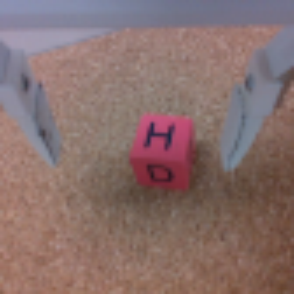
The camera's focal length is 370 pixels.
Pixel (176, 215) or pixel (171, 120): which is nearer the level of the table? Pixel (176, 215)
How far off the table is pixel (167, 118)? 0.035 meters
